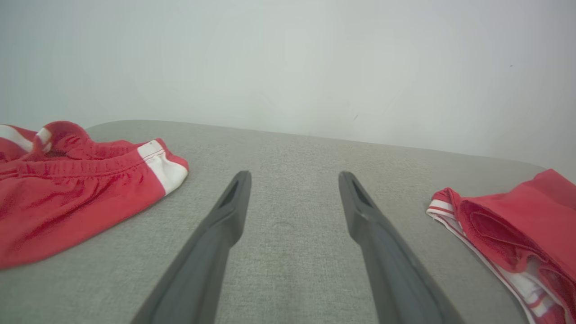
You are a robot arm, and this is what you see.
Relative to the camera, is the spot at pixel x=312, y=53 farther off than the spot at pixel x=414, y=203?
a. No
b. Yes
b. Yes

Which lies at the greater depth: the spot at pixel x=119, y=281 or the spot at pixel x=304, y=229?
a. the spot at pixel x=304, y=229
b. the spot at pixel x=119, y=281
a. the spot at pixel x=304, y=229

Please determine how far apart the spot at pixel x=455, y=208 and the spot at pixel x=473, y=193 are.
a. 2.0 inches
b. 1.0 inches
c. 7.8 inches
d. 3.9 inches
d. 3.9 inches

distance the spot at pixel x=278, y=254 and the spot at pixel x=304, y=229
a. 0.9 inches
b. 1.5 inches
b. 1.5 inches

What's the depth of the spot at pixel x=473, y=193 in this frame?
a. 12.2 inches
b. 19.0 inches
a. 12.2 inches

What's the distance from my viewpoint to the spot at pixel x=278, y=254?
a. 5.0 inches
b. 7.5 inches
b. 7.5 inches

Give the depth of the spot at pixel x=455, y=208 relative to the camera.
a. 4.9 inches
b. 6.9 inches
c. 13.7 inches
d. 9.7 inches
d. 9.7 inches

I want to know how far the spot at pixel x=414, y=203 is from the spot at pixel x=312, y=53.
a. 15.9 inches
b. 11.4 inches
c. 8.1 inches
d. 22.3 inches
a. 15.9 inches

